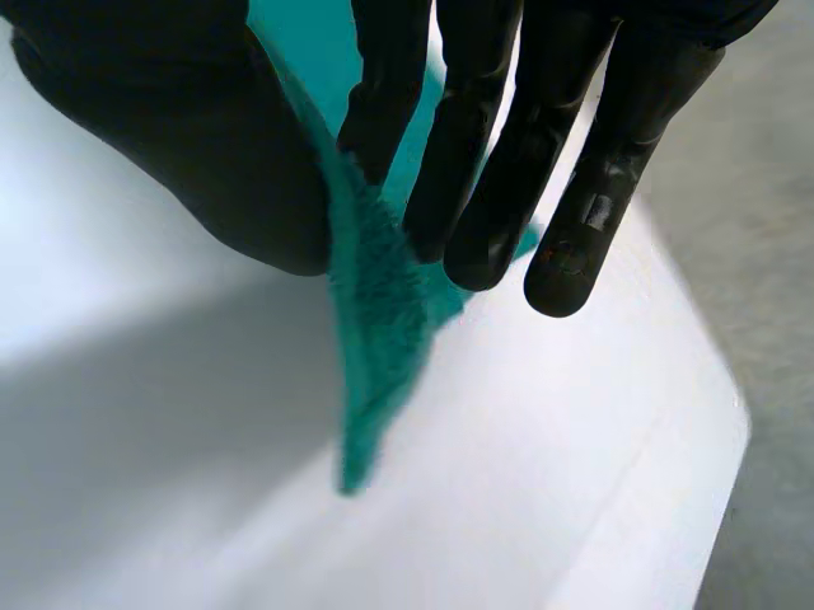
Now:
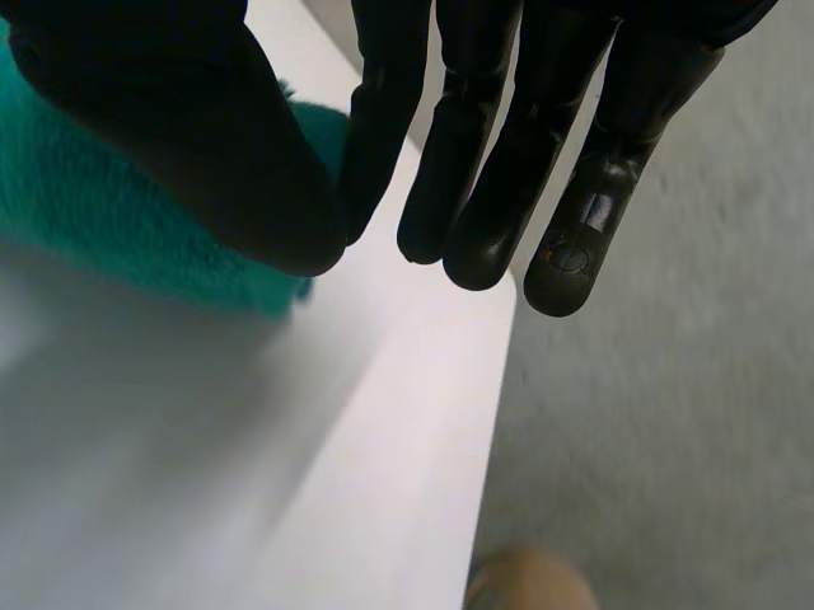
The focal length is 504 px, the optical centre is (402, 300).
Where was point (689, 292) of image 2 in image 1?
out of view
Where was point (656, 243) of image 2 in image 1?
out of view
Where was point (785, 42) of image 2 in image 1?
out of view
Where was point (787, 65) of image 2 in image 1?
out of view
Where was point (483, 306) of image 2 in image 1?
[710, 459]
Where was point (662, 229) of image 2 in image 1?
out of view
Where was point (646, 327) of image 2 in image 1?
out of view
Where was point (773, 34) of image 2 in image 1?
out of view
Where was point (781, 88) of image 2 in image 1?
out of view
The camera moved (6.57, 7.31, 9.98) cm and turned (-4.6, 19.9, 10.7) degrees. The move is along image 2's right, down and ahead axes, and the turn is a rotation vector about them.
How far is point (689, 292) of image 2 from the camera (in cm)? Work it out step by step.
In image 1: out of view, so can't triangulate
Depth by eye ≈ 63.6 cm
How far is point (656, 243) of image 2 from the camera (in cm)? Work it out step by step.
In image 1: out of view, so can't triangulate
Depth by eye ≈ 61.9 cm
